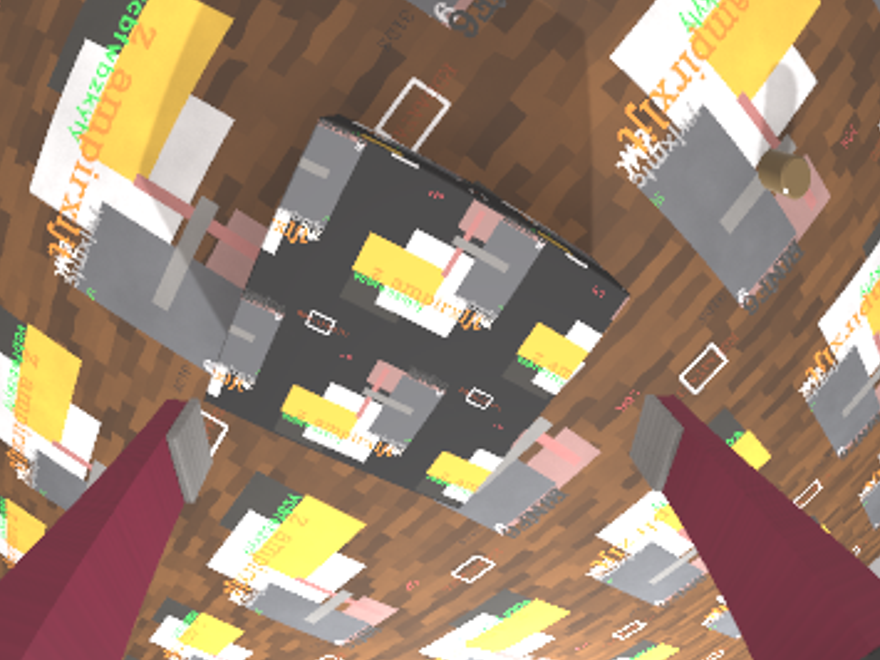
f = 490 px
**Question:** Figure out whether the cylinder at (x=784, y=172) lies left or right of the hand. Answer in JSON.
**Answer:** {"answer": "right"}

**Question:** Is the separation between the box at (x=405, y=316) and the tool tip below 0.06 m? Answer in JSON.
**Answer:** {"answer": false}

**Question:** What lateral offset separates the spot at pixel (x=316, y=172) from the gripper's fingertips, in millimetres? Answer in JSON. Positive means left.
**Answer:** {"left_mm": 37}

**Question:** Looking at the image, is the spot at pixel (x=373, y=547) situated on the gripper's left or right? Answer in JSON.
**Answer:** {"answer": "left"}

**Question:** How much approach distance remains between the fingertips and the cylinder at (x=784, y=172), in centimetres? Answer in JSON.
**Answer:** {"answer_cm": 12.8}

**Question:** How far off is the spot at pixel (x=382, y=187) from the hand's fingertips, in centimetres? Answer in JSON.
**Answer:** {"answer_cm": 11.7}

